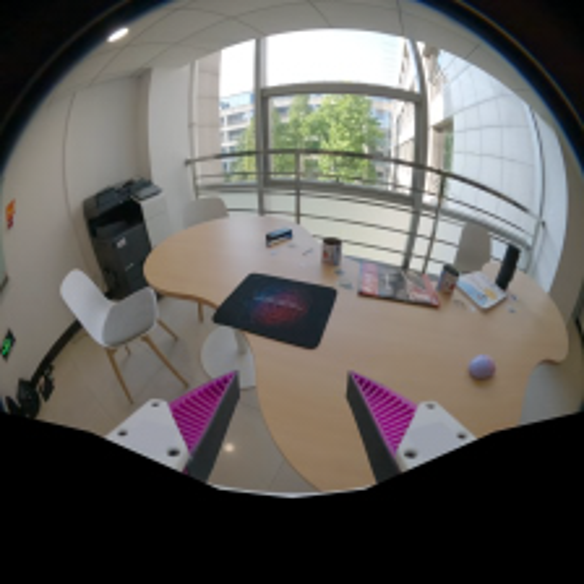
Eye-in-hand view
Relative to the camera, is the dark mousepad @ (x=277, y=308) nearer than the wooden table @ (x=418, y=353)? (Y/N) N.
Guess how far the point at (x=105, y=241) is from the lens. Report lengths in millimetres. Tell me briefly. The point at (x=105, y=241) sits 1315 millimetres from the camera.
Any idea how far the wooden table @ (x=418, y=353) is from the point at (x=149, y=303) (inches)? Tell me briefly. Taking depth into account, the wooden table @ (x=418, y=353) and the point at (x=149, y=303) are 50.0 inches apart.
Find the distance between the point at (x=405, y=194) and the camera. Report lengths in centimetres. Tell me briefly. The point at (x=405, y=194) sits 171.3 centimetres from the camera.
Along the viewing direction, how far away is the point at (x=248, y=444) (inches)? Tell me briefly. The point at (x=248, y=444) is at a depth of 36.7 inches.
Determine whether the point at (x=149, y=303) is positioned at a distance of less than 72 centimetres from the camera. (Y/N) N.
